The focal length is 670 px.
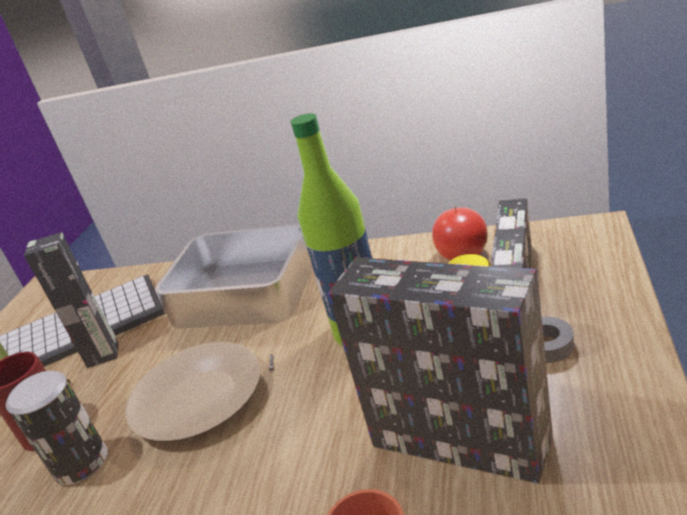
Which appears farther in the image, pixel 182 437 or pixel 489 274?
pixel 182 437

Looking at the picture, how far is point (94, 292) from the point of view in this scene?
1.159 metres

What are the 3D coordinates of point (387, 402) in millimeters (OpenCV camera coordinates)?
(44, 144, 663)

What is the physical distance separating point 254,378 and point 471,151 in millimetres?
642

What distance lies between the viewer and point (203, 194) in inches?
54.80

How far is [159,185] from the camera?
139.9cm

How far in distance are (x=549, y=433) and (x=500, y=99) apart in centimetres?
69.5

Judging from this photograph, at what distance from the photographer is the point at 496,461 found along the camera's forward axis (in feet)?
2.096

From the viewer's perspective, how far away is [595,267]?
893 mm

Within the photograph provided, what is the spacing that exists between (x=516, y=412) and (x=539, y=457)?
6.9 cm

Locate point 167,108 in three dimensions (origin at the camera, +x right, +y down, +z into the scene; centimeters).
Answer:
(-34.0, -28.9, 129.8)

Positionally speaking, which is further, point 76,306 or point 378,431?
point 76,306

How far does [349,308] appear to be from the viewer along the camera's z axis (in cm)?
61.2

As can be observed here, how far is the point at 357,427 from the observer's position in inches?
29.39

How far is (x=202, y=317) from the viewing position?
978 mm

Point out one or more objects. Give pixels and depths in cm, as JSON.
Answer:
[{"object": "box", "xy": [448, 361], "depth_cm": 59.3}, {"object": "bin", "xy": [237, 268], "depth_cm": 110.9}, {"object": "bottle", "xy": [326, 214], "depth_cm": 76.8}]

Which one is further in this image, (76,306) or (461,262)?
(76,306)

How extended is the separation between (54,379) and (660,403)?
2.116ft
